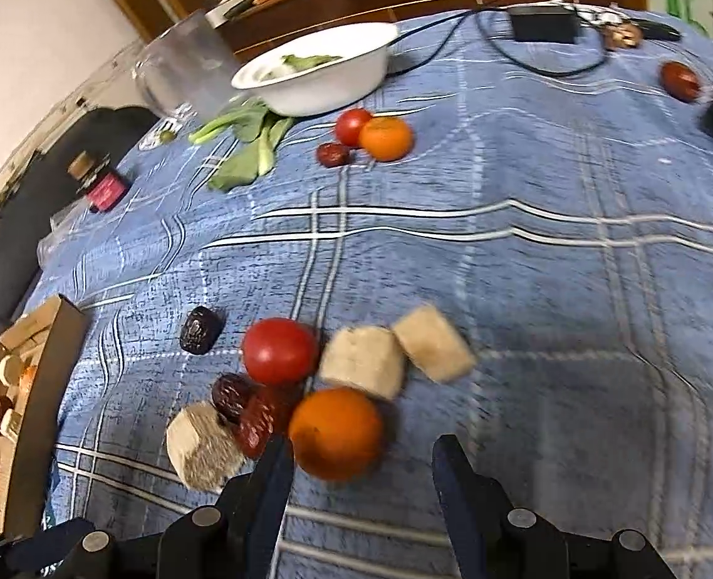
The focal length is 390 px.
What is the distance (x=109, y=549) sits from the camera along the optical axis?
2.19 inches

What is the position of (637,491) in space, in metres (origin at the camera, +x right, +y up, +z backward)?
(0.092, -0.061, -0.087)

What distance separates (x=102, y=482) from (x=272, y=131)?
31.4cm

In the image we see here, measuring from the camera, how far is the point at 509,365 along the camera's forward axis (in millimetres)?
131

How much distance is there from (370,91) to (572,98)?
0.164 meters

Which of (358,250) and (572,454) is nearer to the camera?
(572,454)

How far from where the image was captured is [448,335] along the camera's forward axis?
124mm

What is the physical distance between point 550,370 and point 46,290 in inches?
21.68

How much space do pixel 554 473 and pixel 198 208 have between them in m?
0.303

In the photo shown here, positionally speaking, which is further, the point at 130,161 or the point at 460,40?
the point at 130,161

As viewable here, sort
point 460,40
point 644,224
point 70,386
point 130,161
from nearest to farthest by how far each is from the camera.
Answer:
point 644,224, point 70,386, point 460,40, point 130,161

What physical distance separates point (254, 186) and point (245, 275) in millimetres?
92

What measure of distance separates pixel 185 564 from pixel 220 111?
45.4cm

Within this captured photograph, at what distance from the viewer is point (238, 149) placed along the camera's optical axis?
13.74 inches

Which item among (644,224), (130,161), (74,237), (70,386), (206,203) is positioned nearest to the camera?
(644,224)

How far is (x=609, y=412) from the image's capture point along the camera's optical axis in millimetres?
103

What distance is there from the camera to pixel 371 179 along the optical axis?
0.736ft

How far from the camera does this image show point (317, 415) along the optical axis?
0.124 m

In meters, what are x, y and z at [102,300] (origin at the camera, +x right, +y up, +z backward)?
(-0.231, -0.002, -0.296)

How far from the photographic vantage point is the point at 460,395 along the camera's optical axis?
133mm

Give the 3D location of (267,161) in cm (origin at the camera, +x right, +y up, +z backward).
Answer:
(-7.0, 10.4, -29.3)

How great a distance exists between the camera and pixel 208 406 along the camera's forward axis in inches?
5.95

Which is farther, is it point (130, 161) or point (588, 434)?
point (130, 161)
